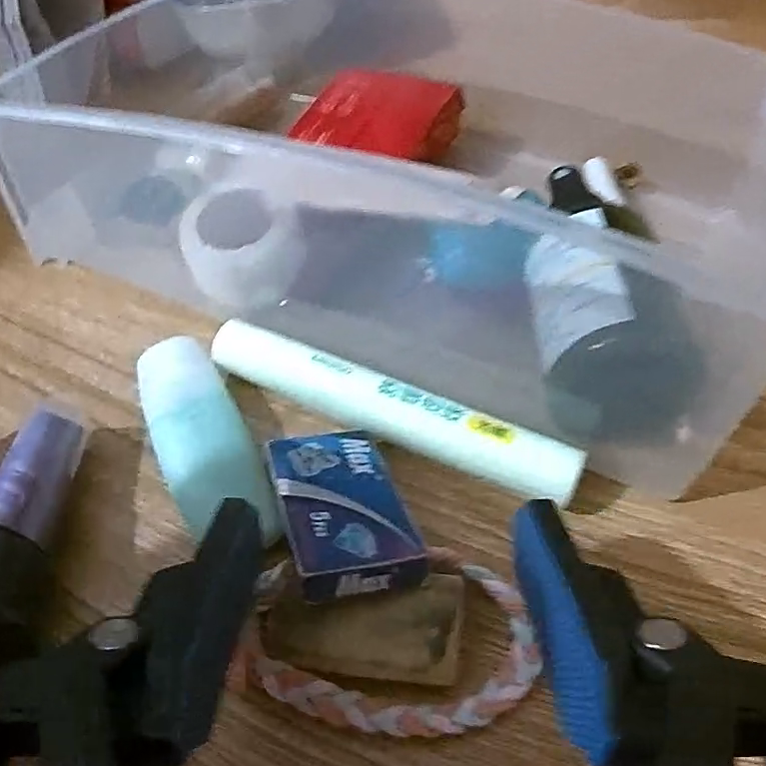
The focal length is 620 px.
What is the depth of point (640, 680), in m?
0.069
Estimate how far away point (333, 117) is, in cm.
23.7
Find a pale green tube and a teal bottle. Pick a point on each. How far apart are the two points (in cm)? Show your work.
Pale green tube: pixel (394, 415), depth ≈ 15.5 cm
Teal bottle: pixel (205, 440), depth ≈ 15.1 cm
Gap in the image plane ≈ 4.8 cm
Depth gap = 15.5 − 15.1 = 0.4 cm
Straight-line distance = √(gap in the image plane² + depth gap²) = √(4.8² + 0.4²) = 4.8 cm
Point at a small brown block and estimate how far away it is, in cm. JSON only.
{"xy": [375, 640], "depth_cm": 11.8}
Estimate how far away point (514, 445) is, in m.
0.145
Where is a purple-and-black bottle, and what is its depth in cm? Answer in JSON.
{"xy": [15, 500], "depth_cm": 13.0}
